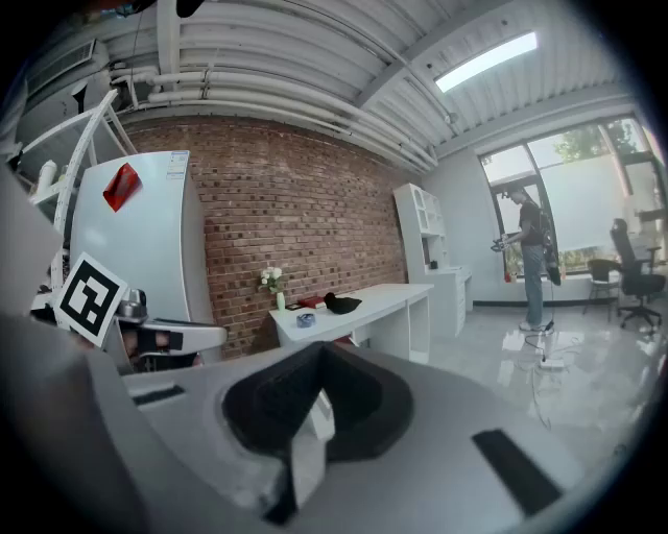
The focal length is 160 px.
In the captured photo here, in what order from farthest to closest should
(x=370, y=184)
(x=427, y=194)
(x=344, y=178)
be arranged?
(x=427, y=194) → (x=370, y=184) → (x=344, y=178)

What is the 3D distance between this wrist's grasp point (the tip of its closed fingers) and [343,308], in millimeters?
731

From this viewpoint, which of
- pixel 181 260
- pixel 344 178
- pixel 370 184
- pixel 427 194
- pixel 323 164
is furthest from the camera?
pixel 427 194

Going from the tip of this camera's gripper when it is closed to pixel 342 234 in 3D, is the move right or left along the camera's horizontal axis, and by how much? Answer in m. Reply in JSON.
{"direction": "right", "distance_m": 0.148}

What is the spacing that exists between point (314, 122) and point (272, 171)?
73.3cm

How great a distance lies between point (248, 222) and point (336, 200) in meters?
0.84

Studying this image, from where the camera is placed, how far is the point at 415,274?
1.81 metres

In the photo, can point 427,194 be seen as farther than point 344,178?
Yes

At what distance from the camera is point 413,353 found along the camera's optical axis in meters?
1.23

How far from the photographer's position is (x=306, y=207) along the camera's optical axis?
130.0 cm

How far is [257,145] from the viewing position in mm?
1093

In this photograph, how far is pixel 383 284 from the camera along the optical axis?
164.8 cm

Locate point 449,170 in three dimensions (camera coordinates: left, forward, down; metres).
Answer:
(-2.112, 2.094, -1.670)

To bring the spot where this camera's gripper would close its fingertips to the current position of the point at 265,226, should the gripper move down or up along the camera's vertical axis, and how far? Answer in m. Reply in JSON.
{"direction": "up", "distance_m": 0.348}

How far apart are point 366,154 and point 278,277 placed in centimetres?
193.3

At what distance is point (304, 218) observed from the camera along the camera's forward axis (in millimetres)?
1283

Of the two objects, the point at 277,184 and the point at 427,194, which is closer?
the point at 277,184

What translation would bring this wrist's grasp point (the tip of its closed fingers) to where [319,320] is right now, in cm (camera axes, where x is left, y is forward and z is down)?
(3.4, 65.6, 22.0)

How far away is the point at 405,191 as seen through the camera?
5.775ft

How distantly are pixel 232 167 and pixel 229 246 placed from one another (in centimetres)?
63.3

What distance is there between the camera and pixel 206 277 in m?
0.81

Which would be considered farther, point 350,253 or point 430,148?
point 430,148

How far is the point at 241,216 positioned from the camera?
3.370 ft

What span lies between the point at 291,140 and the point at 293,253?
3.693 feet

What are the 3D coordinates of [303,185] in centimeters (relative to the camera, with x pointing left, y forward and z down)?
(22.0, 129.8, -72.0)

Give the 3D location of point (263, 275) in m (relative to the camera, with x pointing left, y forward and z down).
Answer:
(0.429, 1.005, 0.064)

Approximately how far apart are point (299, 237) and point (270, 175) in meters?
0.57
